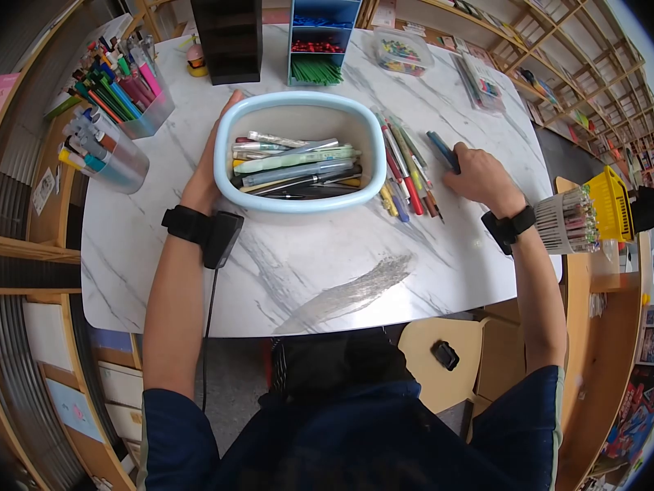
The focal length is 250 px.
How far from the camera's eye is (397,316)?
338 millimetres

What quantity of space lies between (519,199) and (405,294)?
8.23 inches

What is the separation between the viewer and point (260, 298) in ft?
1.02

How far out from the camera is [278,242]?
323mm

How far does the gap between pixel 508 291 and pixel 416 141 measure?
1.014 ft

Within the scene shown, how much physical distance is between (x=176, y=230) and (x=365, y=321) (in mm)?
267

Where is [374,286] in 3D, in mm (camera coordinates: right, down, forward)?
(64, 55, 338)

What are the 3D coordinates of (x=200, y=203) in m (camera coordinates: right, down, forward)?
(-0.146, -0.049, 0.262)

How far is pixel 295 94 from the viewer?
0.742ft

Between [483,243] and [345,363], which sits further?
[345,363]

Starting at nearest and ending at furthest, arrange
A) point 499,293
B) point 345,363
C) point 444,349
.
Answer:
point 499,293, point 345,363, point 444,349

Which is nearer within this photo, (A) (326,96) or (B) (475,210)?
(A) (326,96)

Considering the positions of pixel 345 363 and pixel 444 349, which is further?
pixel 444 349

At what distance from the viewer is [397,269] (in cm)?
34.5

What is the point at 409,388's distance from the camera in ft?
1.31

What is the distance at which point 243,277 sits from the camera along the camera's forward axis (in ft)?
1.02

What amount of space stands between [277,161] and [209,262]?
14.3 cm

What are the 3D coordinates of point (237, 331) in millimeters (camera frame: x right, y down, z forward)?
(-116, 112, 299)

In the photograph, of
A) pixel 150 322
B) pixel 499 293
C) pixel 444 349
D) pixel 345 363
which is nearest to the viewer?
pixel 150 322

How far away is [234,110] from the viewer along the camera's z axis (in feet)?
0.68

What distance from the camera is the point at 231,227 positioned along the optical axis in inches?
10.85

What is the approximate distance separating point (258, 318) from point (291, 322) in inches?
1.72

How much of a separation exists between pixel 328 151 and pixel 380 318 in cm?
22.7
